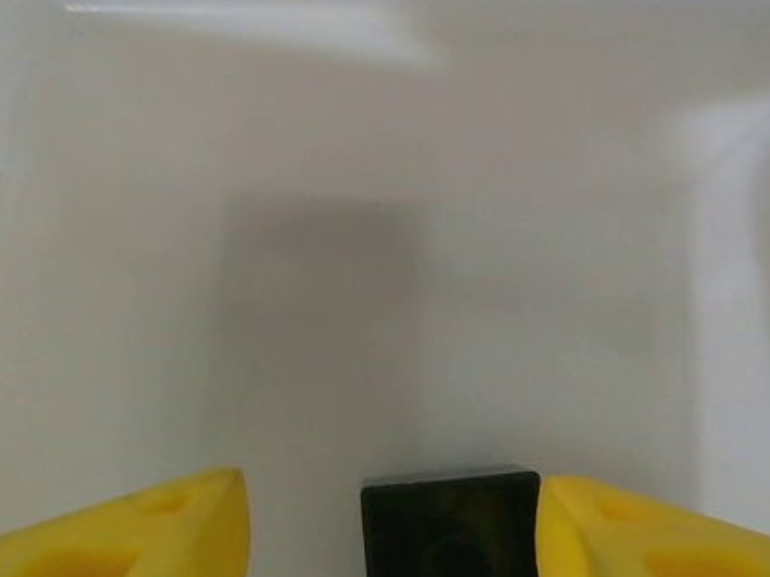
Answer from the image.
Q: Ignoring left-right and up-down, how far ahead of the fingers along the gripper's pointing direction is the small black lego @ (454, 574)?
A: 14 millimeters
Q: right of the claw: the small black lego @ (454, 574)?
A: yes
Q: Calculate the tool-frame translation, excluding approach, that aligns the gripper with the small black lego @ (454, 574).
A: right by 10 millimeters and down by 29 millimeters
